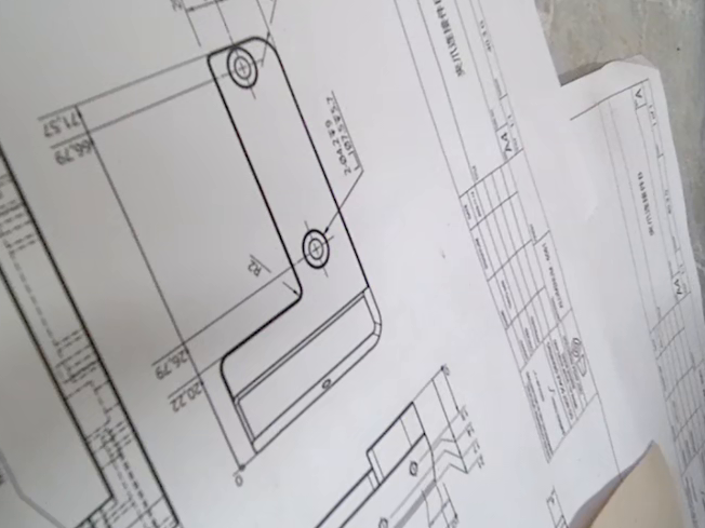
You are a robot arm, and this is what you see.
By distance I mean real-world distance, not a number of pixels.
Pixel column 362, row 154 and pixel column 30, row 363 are 0.08m apart.
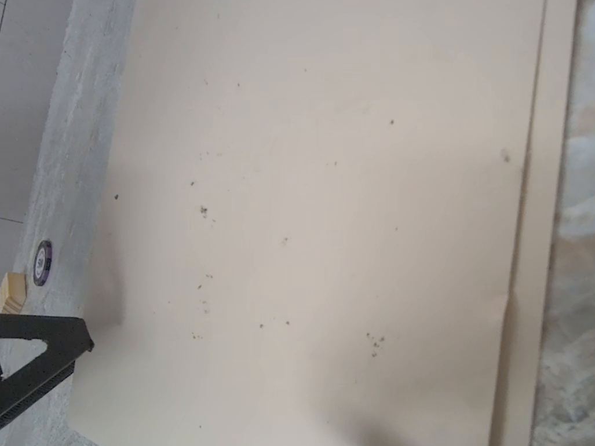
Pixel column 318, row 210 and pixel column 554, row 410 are 0.09m apart.
